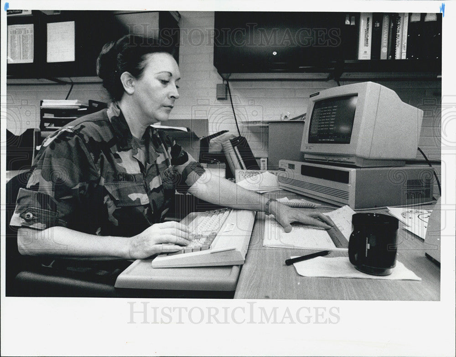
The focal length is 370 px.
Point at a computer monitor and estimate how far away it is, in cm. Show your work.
Pixel: (361, 126)
Edge pixels: (304, 124), (420, 129)
Size in pixels = sqrt((420 - 304)^2 + (129 - 124)^2) = 116 px
Real size: about 41.5 cm
Distance from the camera = focal length * real size / size in pixels = 370 * 41.5 / 116 = 132.4 cm
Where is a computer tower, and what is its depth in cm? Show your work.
Pixel: (358, 184)
Edge pixels: (277, 179), (432, 188)
Size in pixels = sqrt((432 - 277)^2 + (188 - 179)^2) = 155 px
Real size: about 54.3 cm
Distance from the camera = focal length * real size / size in pixels = 370 * 54.3 / 155 = 129.6 cm
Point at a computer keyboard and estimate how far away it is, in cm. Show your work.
Pixel: (213, 239)
Edge pixels: (153, 267), (254, 220)
Size in pixels = sqrt((254 - 153)^2 + (267 - 220)^2) = 111 px
Real size: about 24.6 cm
Distance from the camera = focal length * real size / size in pixels = 370 * 24.6 / 111 = 82.0 cm
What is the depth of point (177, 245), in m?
0.799
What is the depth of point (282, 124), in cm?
173.4
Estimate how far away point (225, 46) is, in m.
1.724
